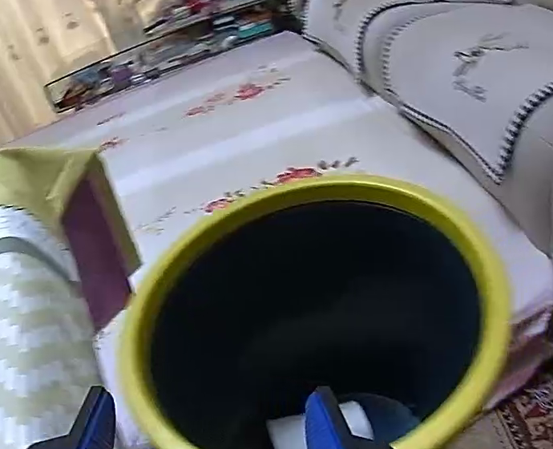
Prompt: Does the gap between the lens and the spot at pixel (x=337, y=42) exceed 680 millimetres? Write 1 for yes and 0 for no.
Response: 1

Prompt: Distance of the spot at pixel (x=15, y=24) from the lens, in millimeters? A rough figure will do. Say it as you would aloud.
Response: two thousand four hundred seventy-eight millimetres

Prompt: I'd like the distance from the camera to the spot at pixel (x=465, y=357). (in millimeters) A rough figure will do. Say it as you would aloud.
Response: two hundred eighty-five millimetres

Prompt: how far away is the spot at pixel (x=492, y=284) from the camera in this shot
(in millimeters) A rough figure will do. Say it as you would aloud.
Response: two hundred sixty-three millimetres

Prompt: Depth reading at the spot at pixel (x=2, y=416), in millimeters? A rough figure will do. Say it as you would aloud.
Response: two hundred eleven millimetres

